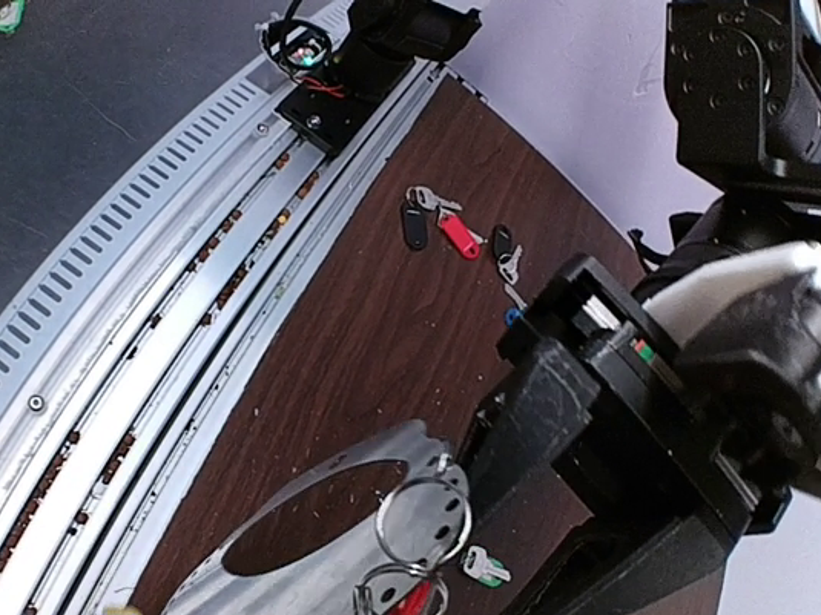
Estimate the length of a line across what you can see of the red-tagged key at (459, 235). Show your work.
Physical span ≈ 5.1 cm
Edge pixels: (442, 213), (476, 257)
Span in the image = √((476 − 442)² + (257 − 213)²) = 56 px
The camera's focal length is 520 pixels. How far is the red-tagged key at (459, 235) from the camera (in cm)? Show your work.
Depth = focal length × physical span / span in the image = 520 × 5.1 / 56 = 47.4 cm
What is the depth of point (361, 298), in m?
0.40
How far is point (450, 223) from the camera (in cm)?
46.3
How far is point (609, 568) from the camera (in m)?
0.12
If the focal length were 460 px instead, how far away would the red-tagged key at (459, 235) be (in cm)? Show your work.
Depth = focal length × physical span / span in the image = 460 × 5.1 / 56 = 41.9 cm
